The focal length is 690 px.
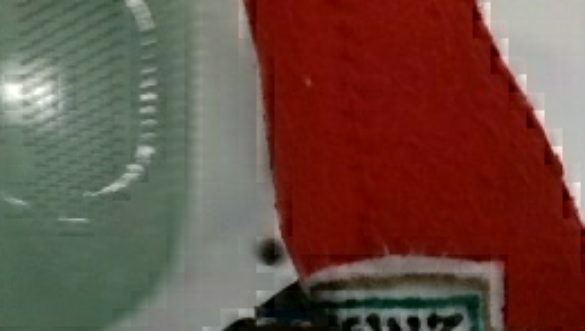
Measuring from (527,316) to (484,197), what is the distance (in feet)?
0.082

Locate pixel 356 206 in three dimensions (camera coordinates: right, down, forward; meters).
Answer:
(0.013, 0.008, 0.138)

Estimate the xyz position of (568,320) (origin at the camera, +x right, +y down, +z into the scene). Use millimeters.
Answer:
(55, 31, 137)

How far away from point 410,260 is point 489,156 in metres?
0.027

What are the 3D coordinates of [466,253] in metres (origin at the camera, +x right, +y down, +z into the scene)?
(0.035, 0.018, 0.138)

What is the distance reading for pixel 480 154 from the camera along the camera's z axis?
0.140m

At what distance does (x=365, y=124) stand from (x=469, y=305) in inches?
1.63

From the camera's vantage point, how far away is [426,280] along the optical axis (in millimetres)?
137

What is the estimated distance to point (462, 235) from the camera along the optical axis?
0.138 metres

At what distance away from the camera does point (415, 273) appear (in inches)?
5.39

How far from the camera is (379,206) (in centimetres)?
13.8

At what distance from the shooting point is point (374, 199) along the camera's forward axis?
0.138 metres

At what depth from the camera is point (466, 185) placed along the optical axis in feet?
0.457

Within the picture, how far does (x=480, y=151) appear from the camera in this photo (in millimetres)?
140

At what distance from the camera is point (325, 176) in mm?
138
